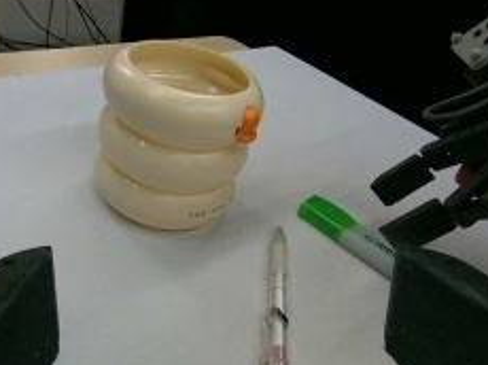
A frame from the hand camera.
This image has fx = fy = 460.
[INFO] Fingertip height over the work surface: 12.9 centimetres
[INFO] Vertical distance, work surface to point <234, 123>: 8.8 centimetres
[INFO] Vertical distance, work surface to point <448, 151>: 8.2 centimetres
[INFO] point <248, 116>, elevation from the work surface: 9.2 centimetres
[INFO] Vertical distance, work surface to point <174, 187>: 4.1 centimetres
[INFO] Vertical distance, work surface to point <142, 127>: 7.4 centimetres
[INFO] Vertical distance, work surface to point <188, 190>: 4.0 centimetres
